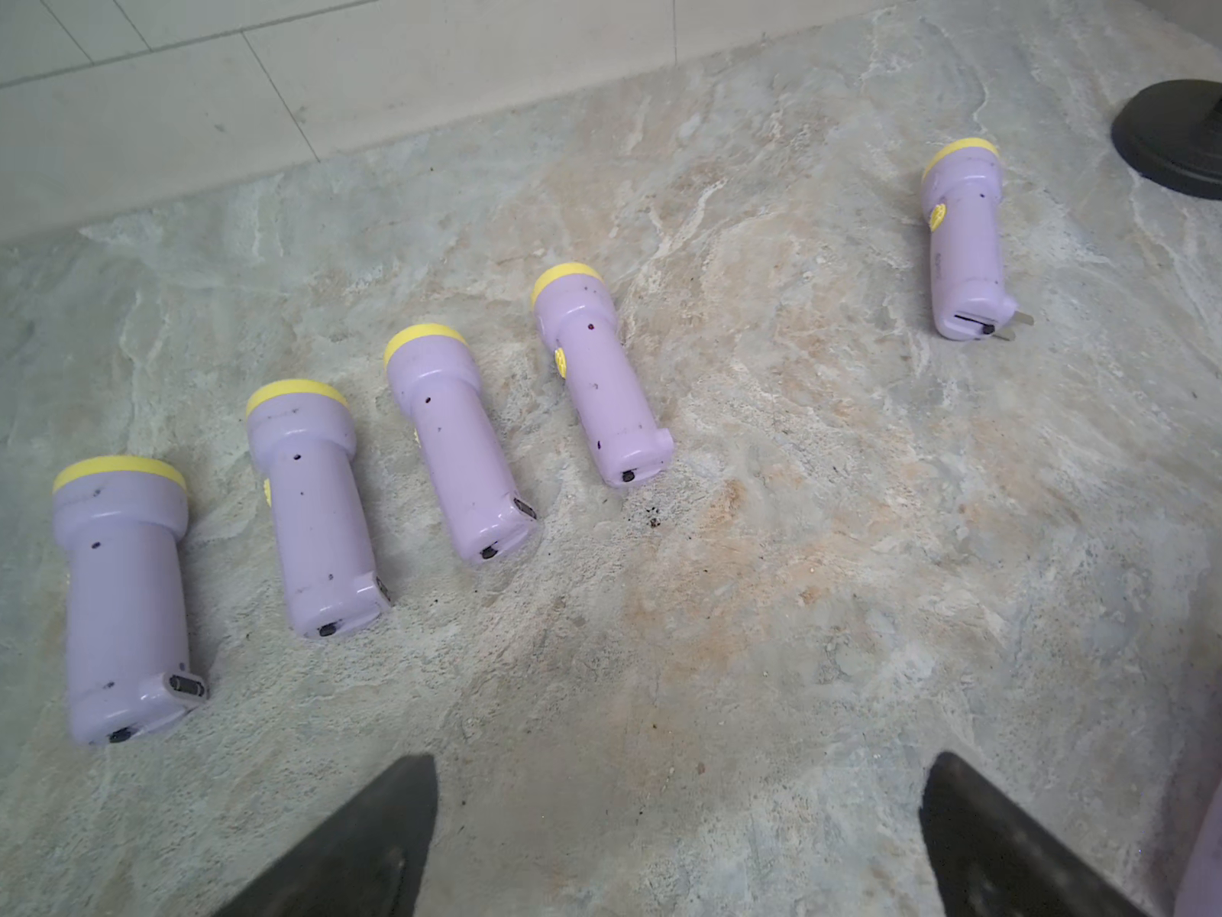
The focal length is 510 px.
Work out how far the bare stone tabletop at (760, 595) is from the camera's viewpoint.
About 242 millimeters.
What is the length of the lone flashlight at its widest or tallest, whichever is longer?
About 124 millimeters.
